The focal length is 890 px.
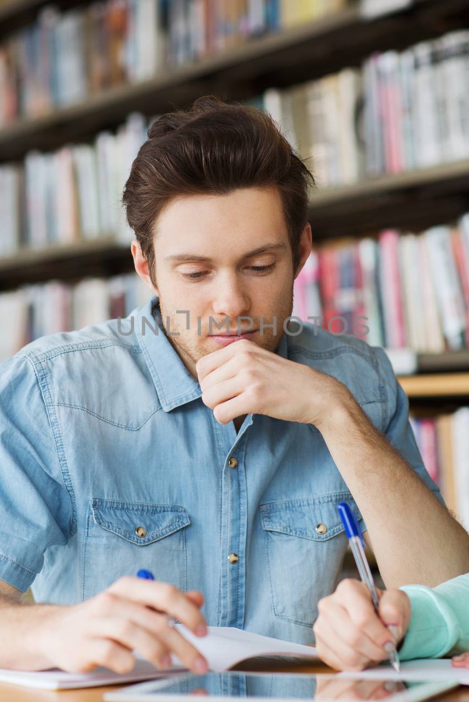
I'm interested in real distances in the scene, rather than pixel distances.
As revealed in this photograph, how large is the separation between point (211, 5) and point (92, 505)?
5.59ft

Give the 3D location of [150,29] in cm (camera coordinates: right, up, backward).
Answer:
(-24, 93, -255)

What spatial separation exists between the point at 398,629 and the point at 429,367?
4.01ft

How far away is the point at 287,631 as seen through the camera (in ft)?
3.92

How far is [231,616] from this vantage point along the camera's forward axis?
1.18 metres

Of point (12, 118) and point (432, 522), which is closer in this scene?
point (432, 522)

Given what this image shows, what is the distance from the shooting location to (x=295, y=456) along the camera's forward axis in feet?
4.22

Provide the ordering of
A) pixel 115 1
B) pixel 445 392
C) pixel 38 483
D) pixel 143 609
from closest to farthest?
pixel 143 609 → pixel 38 483 → pixel 445 392 → pixel 115 1

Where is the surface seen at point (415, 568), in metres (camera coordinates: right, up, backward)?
(0.23, -0.28, -1.15)

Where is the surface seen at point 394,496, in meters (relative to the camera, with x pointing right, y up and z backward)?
(0.21, -0.19, -1.16)

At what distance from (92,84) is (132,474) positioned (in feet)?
6.16

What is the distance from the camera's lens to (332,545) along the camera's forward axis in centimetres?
125

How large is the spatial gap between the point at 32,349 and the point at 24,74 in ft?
6.58

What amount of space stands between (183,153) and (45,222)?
67.7 inches

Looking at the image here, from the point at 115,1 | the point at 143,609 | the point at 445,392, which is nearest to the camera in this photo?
the point at 143,609

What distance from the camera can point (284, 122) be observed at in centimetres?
219

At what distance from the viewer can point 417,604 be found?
34.9 inches

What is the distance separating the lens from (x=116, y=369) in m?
1.25

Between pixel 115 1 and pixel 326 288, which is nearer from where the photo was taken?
pixel 326 288

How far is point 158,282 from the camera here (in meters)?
1.27

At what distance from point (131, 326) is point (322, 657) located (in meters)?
0.65

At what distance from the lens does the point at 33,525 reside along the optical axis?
1.08m

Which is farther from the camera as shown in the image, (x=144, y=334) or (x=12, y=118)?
(x=12, y=118)
